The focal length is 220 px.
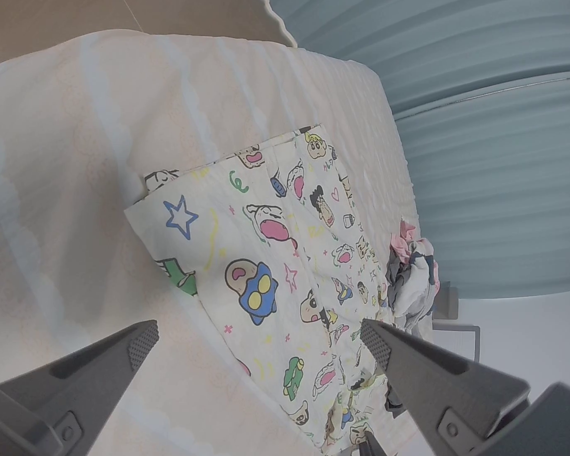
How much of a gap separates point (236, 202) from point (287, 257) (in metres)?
0.07

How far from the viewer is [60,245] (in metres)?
0.08

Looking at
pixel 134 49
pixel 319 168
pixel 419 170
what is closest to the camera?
pixel 134 49

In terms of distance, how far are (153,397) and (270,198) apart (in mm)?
184

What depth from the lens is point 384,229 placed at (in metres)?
0.56

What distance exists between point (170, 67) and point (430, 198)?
5.405 feet

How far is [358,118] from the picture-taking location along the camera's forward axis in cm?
50.8

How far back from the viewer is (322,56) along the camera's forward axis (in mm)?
425

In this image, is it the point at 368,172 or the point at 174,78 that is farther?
the point at 368,172

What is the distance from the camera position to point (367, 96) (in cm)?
63.9

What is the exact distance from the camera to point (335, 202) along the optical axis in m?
0.33

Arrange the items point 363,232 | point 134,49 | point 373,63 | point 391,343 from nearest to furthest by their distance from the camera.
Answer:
point 391,343
point 134,49
point 363,232
point 373,63

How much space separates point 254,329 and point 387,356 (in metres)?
0.12

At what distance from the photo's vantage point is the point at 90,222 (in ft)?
0.31

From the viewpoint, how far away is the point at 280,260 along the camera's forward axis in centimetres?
19.6

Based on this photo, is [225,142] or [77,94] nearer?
[77,94]

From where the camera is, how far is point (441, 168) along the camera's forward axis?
1.20 m

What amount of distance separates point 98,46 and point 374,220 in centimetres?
53.2

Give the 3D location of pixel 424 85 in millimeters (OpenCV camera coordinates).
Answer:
(820, -785, 975)

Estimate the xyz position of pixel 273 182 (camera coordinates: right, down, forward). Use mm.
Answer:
(-11, -43, 200)

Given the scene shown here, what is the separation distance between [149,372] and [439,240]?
1.90 metres

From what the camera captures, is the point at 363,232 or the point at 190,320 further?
the point at 363,232

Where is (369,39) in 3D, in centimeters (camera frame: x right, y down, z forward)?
(52.3, -107.4, 96.1)
